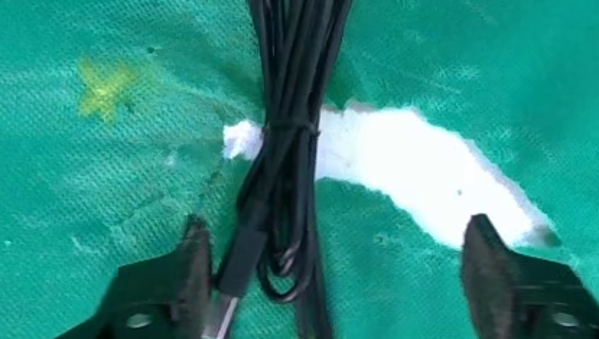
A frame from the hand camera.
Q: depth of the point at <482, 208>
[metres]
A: 0.201 m
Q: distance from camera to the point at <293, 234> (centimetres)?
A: 17.3 cm
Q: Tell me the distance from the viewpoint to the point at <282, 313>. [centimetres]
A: 18.3 cm
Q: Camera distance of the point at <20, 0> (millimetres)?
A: 169 mm
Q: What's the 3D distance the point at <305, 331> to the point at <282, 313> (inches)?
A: 0.4 in
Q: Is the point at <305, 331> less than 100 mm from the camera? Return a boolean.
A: False
